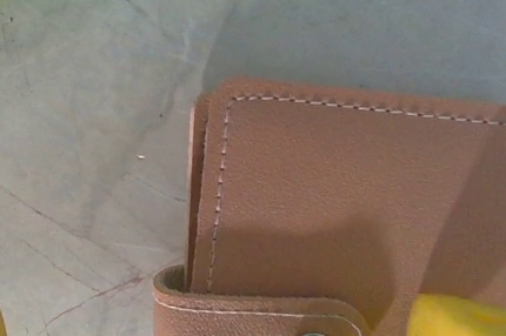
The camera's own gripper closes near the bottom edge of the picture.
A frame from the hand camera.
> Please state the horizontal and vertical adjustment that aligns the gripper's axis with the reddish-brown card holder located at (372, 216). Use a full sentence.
You point straight at the reddish-brown card holder located at (372, 216) after moving 3.2 centimetres to the right and 2.2 centimetres up.
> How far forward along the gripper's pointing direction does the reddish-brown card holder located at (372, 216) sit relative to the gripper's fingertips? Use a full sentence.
Depth-wise, along the approach, the reddish-brown card holder located at (372, 216) lies in front of the fingers by 0.5 centimetres.
